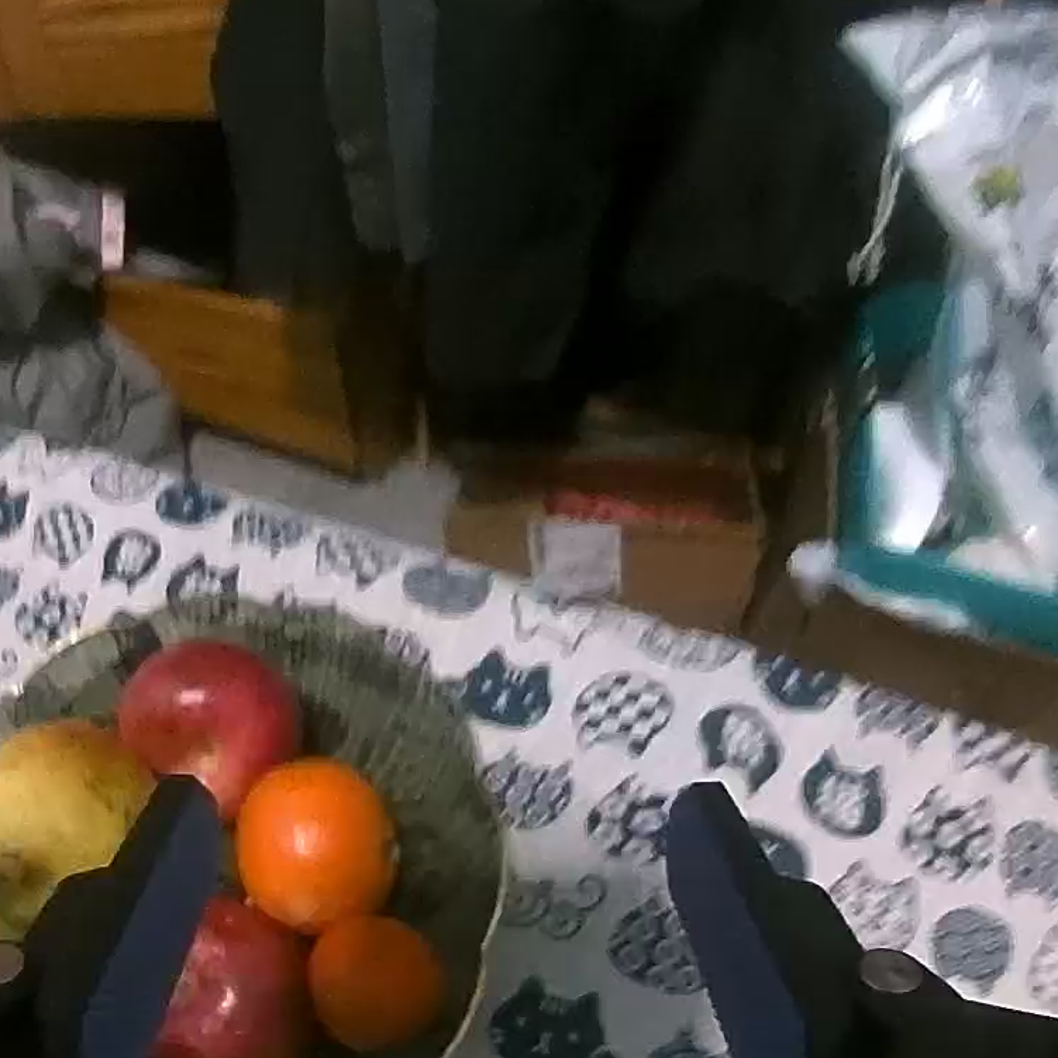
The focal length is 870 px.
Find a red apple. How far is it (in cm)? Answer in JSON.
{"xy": [235, 1024], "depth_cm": 24.0}
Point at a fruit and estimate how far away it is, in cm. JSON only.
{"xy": [314, 840], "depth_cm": 27.7}
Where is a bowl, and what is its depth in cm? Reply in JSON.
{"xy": [376, 707], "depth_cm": 36.9}
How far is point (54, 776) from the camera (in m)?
0.25
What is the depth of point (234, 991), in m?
0.24
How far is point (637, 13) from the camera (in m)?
0.38
